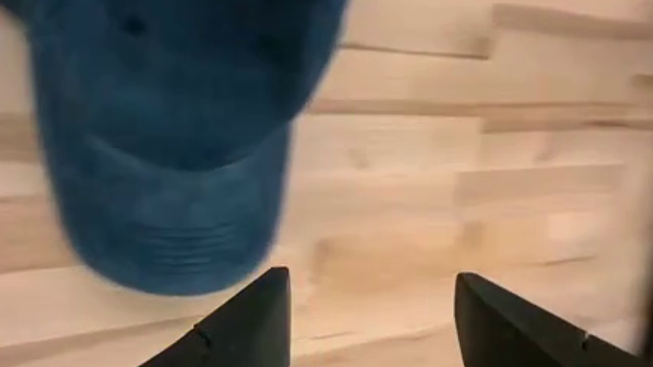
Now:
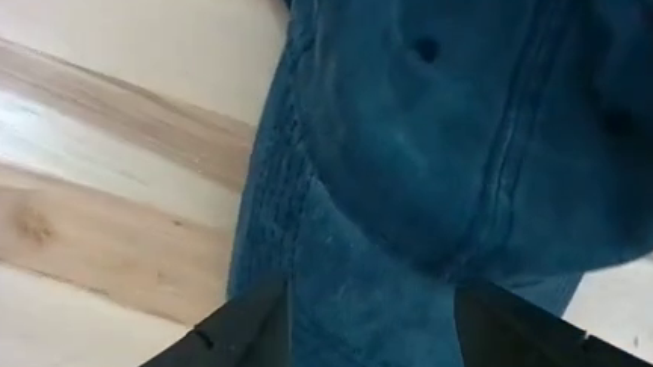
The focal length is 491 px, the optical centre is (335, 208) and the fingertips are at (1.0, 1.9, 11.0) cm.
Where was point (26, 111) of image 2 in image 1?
out of view
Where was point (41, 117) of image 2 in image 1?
out of view
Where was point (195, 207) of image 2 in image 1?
[11, 185]
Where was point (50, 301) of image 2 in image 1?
out of view
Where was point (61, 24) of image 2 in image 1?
out of view
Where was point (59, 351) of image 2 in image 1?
out of view
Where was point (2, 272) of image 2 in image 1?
out of view
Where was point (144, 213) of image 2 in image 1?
out of view
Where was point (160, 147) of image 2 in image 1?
out of view
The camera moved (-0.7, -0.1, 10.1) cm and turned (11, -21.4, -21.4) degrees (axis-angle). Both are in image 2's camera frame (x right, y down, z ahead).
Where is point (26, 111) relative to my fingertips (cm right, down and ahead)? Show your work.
In image 1: out of view, so can't triangulate
Depth ≈ 16.5 cm
Right of the camera = (x - centre x) * depth / focal length = (26 - 335) * 16.5 / 491 = -10.4 cm
Down from the camera = (y - centre y) * depth / focal length = (111 - 208) * 16.5 / 491 = -3.3 cm
From the fingertips = (right, down, depth) - fingertips = (-10.4, -3.3, 16.5) - (1.0, 1.9, 11.0) = (-11.4, -5.2, 5.5) cm
Would closing now pinch that exact spot? no
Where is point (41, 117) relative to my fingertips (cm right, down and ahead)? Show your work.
In image 1: out of view, so can't triangulate
Depth ≈ 16.6 cm
Right of the camera ≈ -10.1 cm
Down from the camera ≈ -3.1 cm
From the fingertips = (right, down, depth) - fingertips = (-10.1, -3.1, 16.6) - (1.0, 1.9, 11.0) = (-11.1, -5.0, 5.6) cm
Would closing now pinch that exact spot? no
